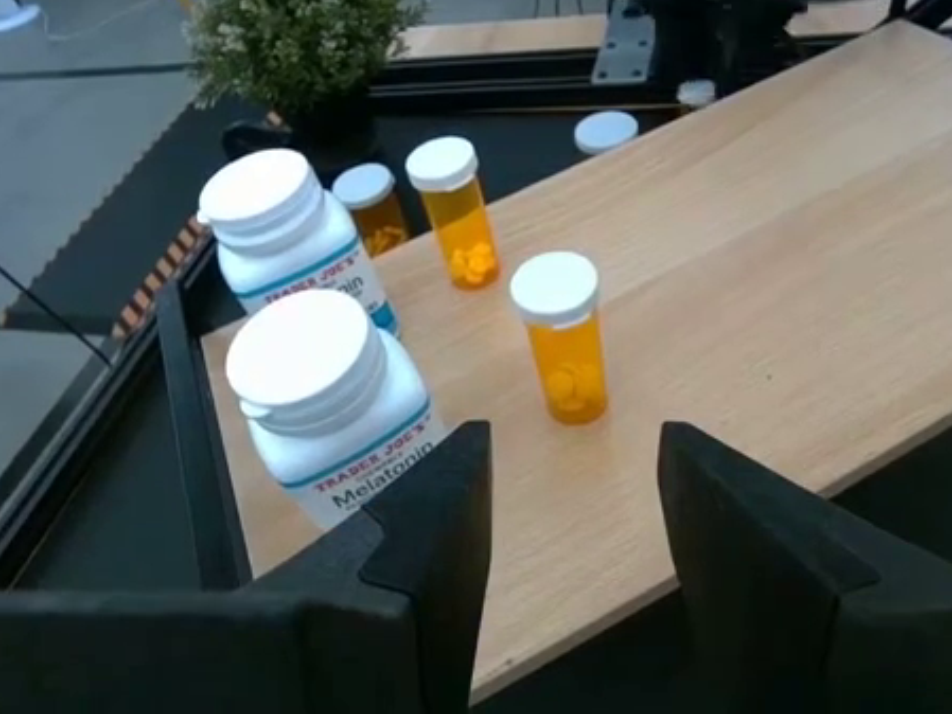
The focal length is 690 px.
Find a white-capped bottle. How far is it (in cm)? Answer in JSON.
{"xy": [325, 382], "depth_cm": 16.7}
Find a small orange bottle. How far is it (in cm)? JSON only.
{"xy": [444, 162], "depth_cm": 25.9}
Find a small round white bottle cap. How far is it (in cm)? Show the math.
Position in the image: (556, 276)
Endpoints: (509, 289), (596, 289)
Size in the image = 596 - 509 = 87 px
Real size ≈ 2.6 cm
Distance = focal length * real size / size in the image = 690 * 2.6 / 87 = 20.6 cm
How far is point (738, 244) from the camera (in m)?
0.288
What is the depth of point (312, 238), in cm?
23.7
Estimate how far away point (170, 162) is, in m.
2.341
